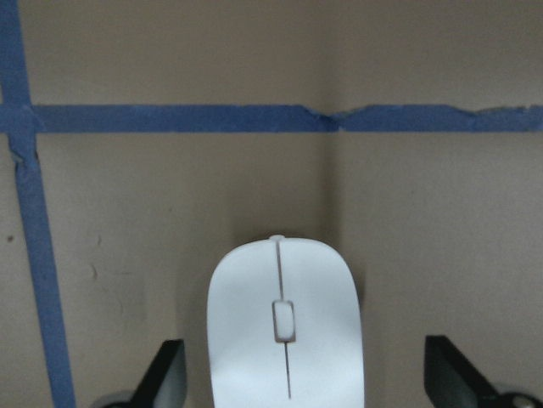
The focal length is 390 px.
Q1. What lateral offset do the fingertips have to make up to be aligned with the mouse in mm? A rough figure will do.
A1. 7 millimetres to the left

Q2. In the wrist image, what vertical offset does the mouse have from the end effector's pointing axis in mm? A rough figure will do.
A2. 15 millimetres up

